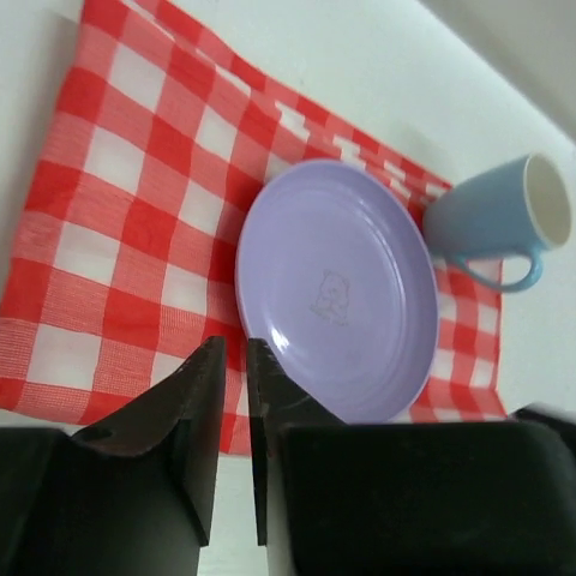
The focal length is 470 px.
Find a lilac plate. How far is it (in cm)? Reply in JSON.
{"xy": [336, 288], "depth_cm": 36.2}
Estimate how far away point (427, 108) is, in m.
0.493
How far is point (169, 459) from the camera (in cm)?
6.4
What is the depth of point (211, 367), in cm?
11.7
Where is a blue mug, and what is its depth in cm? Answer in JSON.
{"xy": [510, 210], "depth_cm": 36.9}
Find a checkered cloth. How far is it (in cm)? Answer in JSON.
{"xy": [171, 131], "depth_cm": 28.4}
